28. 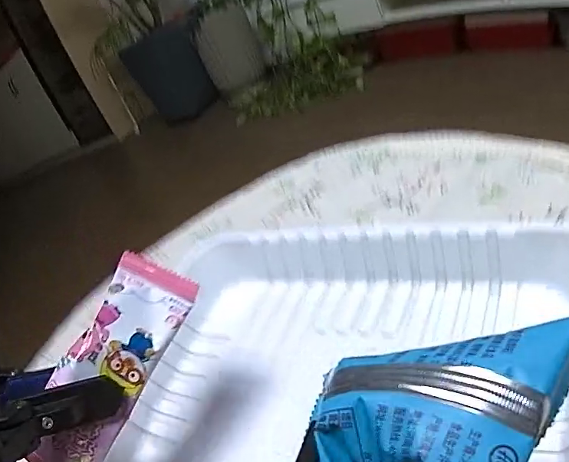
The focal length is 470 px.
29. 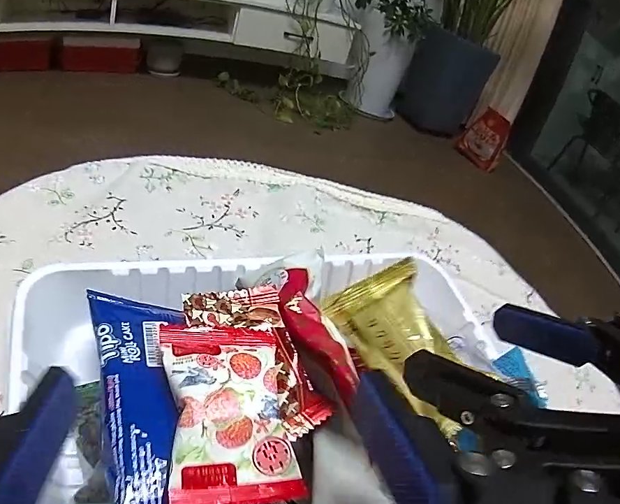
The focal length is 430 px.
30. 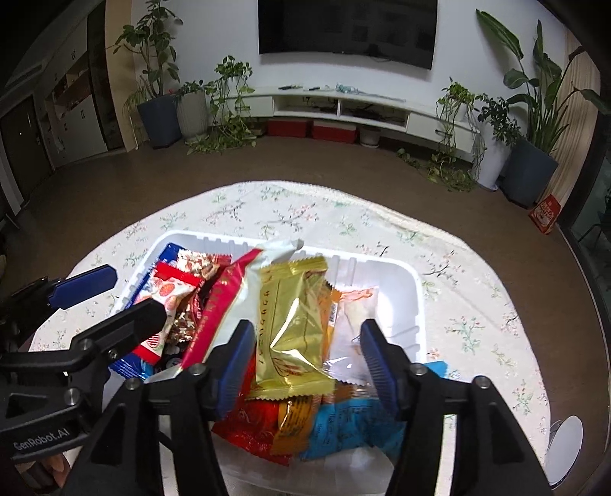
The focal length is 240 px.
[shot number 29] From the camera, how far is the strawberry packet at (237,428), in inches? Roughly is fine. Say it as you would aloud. six inches
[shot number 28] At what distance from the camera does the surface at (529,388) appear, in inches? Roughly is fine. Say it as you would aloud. three inches
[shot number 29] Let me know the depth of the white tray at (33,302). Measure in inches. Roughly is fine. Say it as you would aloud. eight inches
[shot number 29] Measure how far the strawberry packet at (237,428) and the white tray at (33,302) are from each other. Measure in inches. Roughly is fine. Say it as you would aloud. five inches
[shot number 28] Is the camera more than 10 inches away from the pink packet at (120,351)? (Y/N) N
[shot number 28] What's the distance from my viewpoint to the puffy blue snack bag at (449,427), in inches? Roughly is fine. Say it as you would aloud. three inches
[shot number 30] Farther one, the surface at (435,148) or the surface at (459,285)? the surface at (435,148)
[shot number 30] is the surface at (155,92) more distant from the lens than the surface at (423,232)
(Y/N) Y
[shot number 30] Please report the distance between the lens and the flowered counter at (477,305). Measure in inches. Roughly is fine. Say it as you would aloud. eight inches
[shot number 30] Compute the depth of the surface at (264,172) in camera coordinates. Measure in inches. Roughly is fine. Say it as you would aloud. fifty-three inches
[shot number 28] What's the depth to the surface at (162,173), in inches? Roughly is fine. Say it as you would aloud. eighty-two inches
